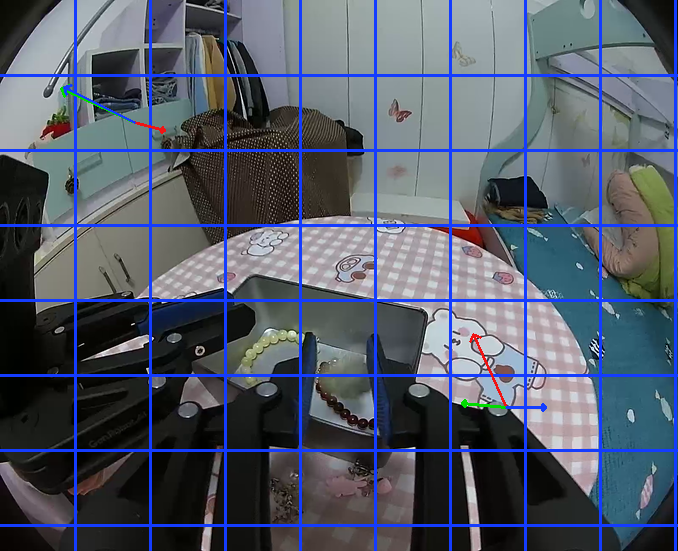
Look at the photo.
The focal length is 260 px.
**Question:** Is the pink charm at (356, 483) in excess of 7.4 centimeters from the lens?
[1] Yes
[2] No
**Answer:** [1]

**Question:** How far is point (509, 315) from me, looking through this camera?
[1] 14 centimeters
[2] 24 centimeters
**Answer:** [2]

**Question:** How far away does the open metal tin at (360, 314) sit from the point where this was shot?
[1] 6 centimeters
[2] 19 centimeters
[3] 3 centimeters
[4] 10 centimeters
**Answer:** [2]

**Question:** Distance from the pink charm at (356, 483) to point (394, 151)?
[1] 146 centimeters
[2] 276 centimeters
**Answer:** [1]

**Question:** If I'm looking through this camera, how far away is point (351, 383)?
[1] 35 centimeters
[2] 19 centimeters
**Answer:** [2]

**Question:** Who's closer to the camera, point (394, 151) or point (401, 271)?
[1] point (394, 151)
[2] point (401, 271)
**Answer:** [2]

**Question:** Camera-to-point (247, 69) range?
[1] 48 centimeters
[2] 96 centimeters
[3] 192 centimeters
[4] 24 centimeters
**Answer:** [2]

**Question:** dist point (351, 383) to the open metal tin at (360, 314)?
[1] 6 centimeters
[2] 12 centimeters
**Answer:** [1]

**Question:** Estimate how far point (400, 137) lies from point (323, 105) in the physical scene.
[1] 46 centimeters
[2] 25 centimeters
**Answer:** [1]

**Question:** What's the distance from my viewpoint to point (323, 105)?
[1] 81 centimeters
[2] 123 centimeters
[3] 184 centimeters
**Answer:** [2]

